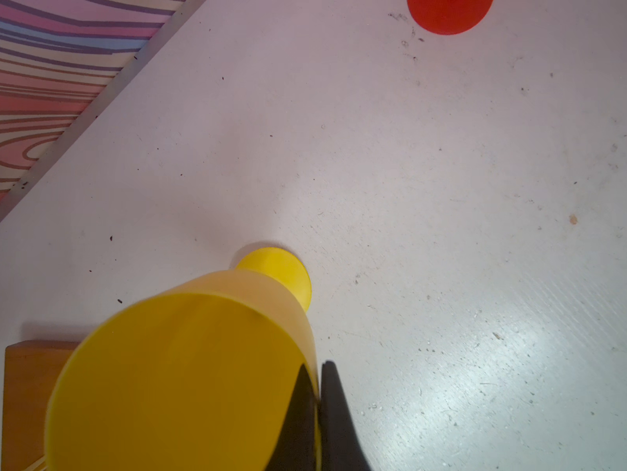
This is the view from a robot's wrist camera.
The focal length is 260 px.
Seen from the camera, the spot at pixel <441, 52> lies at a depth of 23.7 centimeters.
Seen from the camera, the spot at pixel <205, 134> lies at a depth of 26.3 centimeters.
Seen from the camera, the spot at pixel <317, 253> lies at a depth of 24.6 centimeters.
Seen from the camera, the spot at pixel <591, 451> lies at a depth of 21.5 centimeters.
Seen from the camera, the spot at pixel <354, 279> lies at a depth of 24.1 centimeters.
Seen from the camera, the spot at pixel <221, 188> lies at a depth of 25.9 centimeters.
